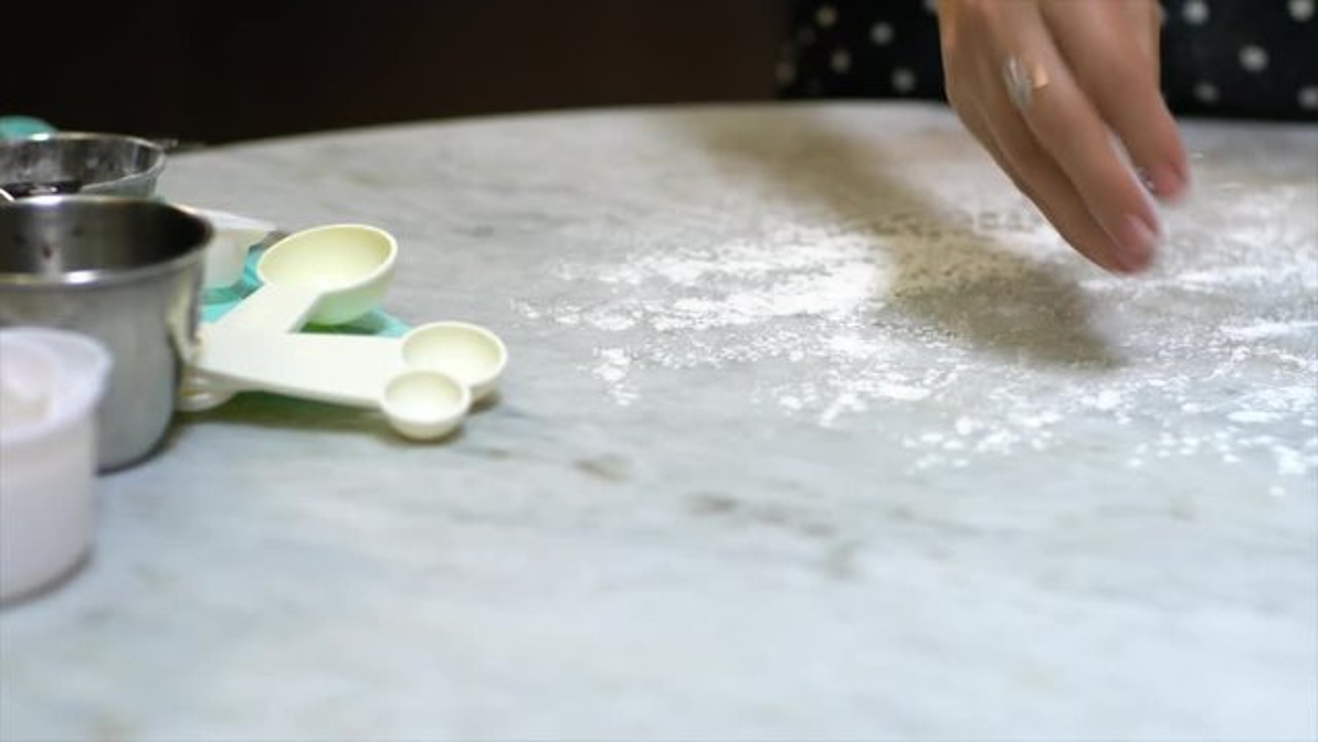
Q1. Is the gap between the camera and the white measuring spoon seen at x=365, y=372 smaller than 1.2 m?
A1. yes

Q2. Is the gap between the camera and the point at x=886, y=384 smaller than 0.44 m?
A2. no

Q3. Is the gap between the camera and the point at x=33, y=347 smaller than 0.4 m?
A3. no

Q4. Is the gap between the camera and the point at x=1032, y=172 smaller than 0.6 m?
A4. no

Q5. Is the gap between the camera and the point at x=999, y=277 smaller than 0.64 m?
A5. no

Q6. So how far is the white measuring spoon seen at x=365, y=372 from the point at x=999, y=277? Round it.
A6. 32 cm

